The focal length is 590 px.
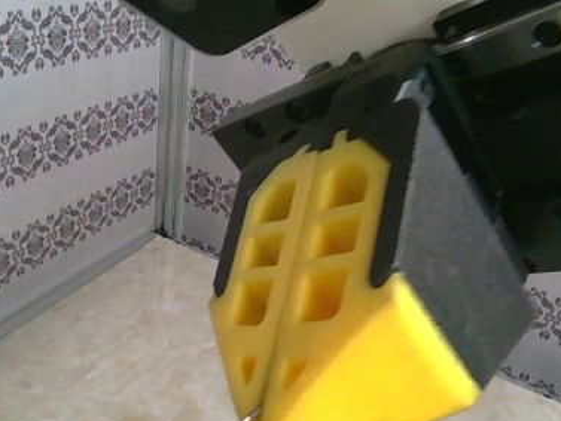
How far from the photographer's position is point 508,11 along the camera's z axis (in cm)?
12.6

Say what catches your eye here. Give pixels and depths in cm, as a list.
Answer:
- frame post (171, 131): 96.2 cm

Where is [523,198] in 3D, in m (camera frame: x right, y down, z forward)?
(0.057, -0.003, 0.140)

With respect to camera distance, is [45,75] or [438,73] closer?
[438,73]

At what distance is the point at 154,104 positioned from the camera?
92.7cm

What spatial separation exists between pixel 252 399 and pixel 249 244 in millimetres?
36

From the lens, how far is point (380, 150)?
4.57 inches

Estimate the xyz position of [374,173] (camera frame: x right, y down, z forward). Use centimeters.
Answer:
(1.8, -0.7, 11.4)

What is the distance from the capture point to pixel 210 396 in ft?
2.222

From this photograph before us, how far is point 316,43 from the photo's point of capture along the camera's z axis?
160 millimetres

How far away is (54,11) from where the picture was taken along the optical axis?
2.294 ft

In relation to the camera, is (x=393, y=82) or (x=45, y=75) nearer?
(x=393, y=82)

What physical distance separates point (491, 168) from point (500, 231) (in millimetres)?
15

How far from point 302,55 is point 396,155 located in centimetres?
6.4

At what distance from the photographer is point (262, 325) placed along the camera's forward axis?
0.383 ft

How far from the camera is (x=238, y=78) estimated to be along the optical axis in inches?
35.19

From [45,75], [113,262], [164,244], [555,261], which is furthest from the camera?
[164,244]

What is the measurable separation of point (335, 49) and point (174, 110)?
81.7cm
